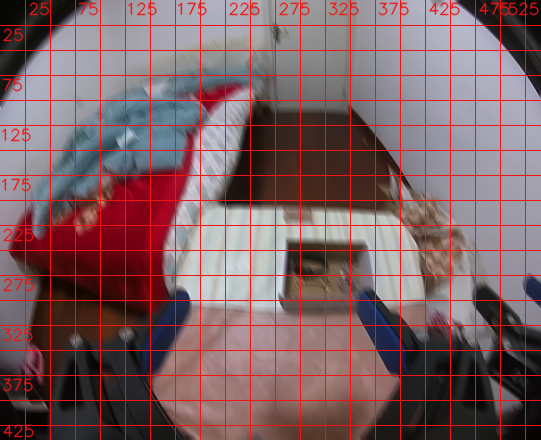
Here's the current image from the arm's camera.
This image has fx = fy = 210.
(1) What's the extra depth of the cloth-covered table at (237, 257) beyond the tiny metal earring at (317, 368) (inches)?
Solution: 6.2 inches
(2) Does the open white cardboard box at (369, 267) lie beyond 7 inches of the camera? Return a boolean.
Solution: true
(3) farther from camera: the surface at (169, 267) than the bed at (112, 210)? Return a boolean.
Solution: false
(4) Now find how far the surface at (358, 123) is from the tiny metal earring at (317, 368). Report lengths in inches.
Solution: 90.3 inches
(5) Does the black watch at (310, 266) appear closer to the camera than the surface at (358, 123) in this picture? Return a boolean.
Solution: true
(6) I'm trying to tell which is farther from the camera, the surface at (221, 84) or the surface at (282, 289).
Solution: the surface at (221, 84)
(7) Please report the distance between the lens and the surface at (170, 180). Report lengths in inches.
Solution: 23.5 inches
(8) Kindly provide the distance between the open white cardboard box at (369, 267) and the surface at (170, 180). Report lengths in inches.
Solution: 24.2 inches
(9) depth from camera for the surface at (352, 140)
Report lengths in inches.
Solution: 65.2 inches
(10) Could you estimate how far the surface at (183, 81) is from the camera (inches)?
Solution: 59.4 inches
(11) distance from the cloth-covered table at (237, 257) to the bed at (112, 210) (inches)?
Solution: 18.2 inches
